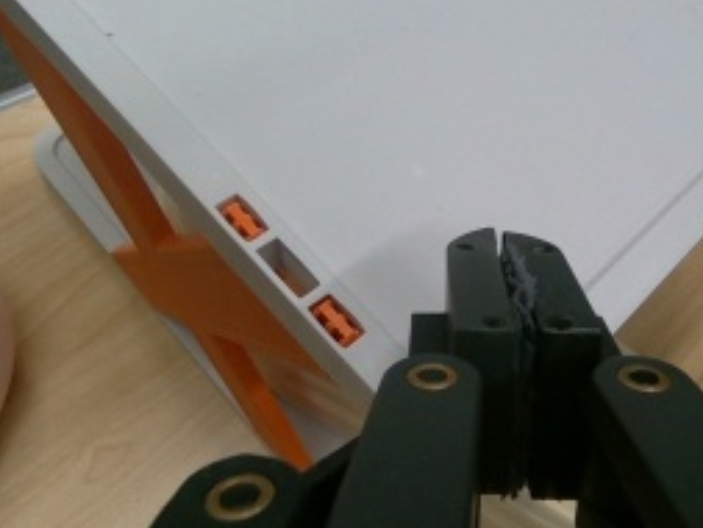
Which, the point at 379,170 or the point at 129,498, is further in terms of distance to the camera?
the point at 129,498

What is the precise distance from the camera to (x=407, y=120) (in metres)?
0.133

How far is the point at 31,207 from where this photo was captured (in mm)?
314

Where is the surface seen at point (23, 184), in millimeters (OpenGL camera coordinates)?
(-158, 38, -320)

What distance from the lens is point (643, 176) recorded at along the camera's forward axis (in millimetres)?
129

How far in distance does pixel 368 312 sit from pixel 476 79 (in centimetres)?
6.8

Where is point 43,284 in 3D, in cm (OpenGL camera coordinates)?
(-13.7, -1.0, -29.4)

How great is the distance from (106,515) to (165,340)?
0.243 ft

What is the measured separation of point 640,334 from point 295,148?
244 mm

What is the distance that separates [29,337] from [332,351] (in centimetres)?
22.3

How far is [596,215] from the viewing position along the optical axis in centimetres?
12.3

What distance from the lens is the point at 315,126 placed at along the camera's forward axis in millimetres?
130

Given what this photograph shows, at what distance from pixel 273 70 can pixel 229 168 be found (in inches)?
1.18

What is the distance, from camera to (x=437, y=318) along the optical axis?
90 millimetres

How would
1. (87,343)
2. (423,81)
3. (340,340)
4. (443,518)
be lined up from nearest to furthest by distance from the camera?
1. (443,518)
2. (340,340)
3. (423,81)
4. (87,343)

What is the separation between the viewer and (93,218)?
0.302 m

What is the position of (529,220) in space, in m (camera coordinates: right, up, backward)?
(0.037, 0.009, -0.121)

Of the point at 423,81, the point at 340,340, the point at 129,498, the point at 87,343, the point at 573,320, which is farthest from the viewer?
the point at 87,343

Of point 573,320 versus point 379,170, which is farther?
point 379,170

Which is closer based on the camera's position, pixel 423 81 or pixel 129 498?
pixel 423 81

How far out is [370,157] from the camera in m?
0.127

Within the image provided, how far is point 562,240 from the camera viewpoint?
119 mm

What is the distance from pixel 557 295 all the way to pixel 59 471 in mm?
236
